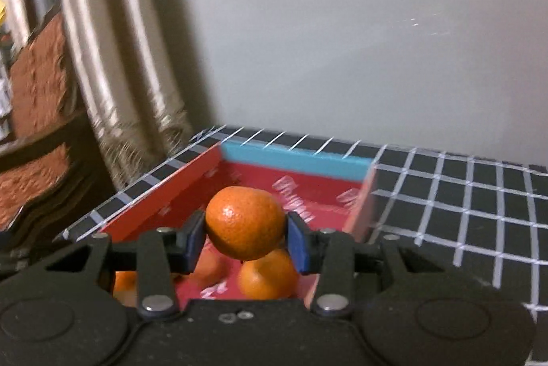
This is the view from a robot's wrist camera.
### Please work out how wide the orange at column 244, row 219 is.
Just about 1.3 inches.

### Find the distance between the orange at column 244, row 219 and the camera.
Depth: 4.4 inches.

